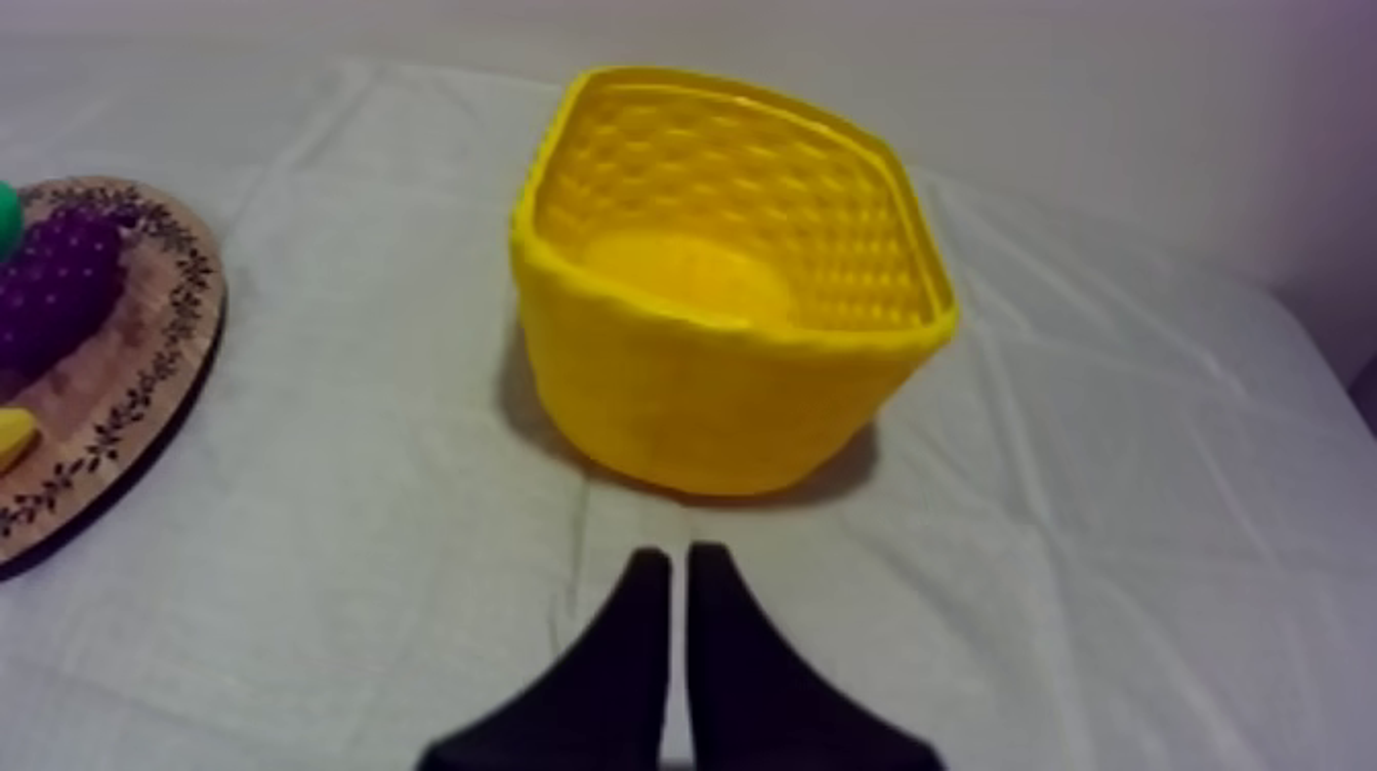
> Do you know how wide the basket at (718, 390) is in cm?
Around 16.2cm, I'd say.
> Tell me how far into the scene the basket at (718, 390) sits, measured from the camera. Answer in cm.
Estimated at 28.8cm.
